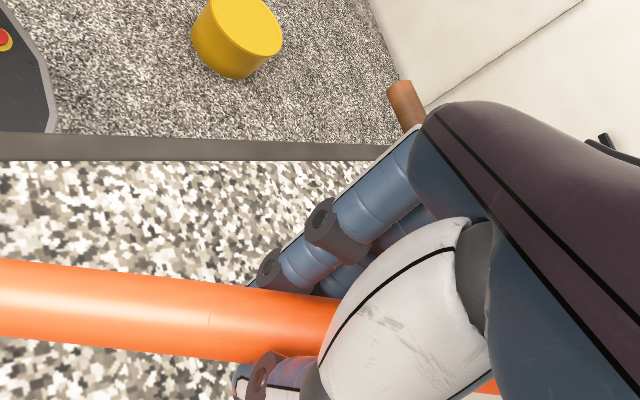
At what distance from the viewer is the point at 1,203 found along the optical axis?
20.4 cm

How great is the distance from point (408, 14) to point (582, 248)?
2168 millimetres

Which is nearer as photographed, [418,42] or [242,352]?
[242,352]

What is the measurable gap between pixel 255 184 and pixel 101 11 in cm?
118.9

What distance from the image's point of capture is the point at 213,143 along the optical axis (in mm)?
287

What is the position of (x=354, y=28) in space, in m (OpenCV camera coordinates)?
(0.132, -0.655, 2.048)

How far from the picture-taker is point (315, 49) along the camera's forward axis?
5.954ft

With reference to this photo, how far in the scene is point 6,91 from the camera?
31.05 inches

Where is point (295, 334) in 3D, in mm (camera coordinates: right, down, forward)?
(-6, 33, 132)

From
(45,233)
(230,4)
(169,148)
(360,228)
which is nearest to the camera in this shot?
(360,228)

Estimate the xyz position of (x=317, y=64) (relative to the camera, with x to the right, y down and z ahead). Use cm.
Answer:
(-0.8, -45.1, 178.5)

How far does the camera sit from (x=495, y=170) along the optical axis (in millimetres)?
83

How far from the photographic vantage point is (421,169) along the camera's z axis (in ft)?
0.337

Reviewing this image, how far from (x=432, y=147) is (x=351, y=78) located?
6.015ft

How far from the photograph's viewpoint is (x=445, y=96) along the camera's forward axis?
198.6 cm

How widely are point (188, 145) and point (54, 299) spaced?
15.4 centimetres

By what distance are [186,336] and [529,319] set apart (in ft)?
0.299

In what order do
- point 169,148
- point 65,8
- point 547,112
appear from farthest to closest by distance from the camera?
point 547,112 → point 65,8 → point 169,148

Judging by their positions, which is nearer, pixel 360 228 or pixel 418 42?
pixel 360 228

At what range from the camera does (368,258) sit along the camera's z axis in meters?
0.149

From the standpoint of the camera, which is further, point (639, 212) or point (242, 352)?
point (242, 352)

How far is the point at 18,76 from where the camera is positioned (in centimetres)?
81.1

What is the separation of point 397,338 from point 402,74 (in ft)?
6.965
